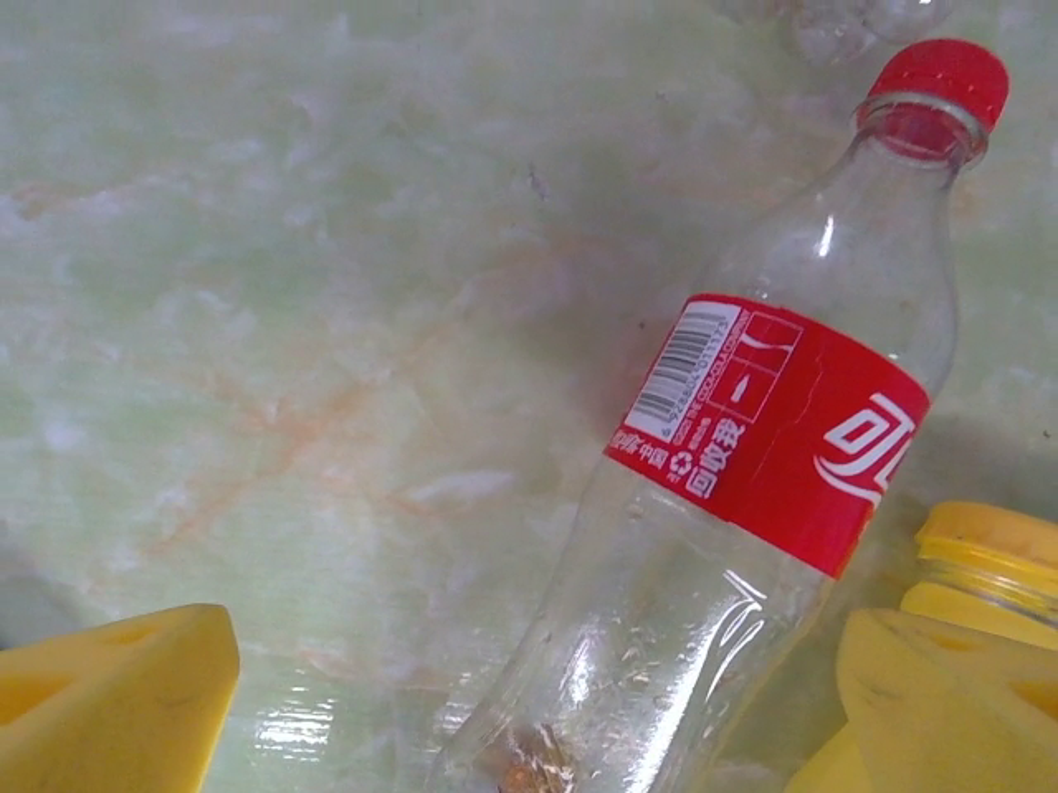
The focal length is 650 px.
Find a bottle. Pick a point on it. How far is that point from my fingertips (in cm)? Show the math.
Where the fingertips would meet: pixel (536, 599), depth ~ 9.5 cm
Bottle: pixel (762, 438), depth ~ 13.5 cm
Forward = object depth - fingertip depth = 13.5 - 9.5 = 4.0 cm
Right of the fingertips ~ 4.7 cm
Down from the fingertips ~ -2.1 cm
Straight-line distance = sqrt(forward**2 + right**2 + down**2) = sqrt(4.0**2 + 4.7**2 + (-2.1)**2) = 6.5 cm
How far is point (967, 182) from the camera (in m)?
0.20
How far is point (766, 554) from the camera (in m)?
0.14
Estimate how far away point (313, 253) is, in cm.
17.9
